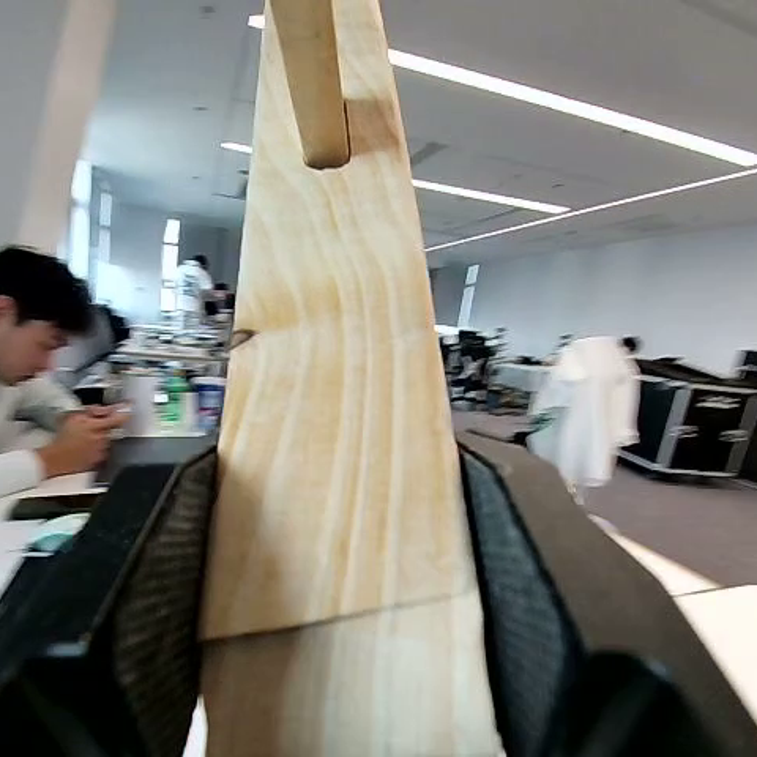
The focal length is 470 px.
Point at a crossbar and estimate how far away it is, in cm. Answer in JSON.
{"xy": [308, 79], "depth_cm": 10.0}
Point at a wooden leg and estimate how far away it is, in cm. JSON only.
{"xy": [335, 379], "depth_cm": 8.8}
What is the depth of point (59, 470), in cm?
92.4
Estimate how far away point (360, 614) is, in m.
0.07
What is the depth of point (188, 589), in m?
0.07
